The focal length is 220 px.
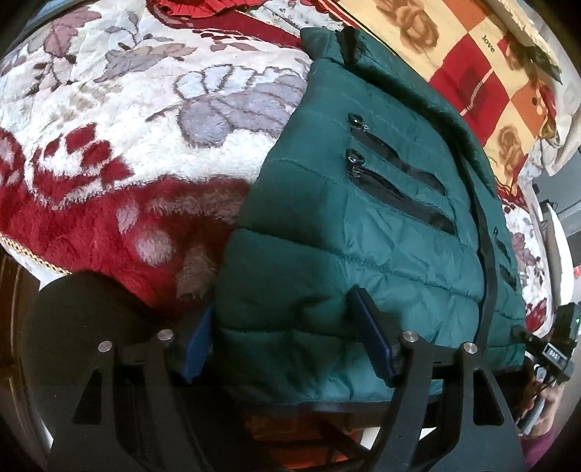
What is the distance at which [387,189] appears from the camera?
0.459ft

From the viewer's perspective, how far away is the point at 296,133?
129 mm

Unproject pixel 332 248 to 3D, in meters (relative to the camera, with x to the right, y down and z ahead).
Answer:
(0.023, 0.005, 0.112)

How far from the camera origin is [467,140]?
24.3 centimetres

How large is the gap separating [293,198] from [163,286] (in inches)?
3.48

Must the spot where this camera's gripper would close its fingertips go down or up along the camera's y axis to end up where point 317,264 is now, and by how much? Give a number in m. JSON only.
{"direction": "up", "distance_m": 0.022}

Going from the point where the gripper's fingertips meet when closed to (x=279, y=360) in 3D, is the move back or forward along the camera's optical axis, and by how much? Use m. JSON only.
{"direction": "back", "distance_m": 0.035}

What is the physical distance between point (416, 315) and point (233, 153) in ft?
0.510

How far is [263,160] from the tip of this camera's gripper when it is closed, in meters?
0.086

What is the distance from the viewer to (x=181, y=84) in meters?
0.148

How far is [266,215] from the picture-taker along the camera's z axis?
0.361 feet

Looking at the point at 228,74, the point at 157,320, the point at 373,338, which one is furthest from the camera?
the point at 228,74

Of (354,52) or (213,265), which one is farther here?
(354,52)

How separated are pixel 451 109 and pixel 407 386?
35.1 centimetres

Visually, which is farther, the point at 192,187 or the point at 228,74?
the point at 228,74

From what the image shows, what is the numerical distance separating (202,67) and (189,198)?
0.164 metres

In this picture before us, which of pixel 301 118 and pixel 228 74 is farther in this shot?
pixel 228 74

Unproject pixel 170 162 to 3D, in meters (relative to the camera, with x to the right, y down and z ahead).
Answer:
(-0.075, -0.049, 0.124)

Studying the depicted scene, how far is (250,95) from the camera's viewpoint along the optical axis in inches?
6.22

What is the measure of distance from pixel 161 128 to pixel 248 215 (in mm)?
101

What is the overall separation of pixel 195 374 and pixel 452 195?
239 millimetres

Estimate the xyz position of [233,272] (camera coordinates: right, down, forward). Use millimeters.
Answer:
(-26, 16, 103)

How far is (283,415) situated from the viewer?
94 millimetres

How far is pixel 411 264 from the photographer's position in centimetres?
12.4

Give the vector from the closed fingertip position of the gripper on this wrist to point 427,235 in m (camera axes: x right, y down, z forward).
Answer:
(0.099, -0.037, 0.005)

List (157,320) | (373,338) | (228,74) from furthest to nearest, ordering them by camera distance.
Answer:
(228,74) → (157,320) → (373,338)

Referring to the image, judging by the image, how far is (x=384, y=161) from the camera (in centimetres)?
15.1
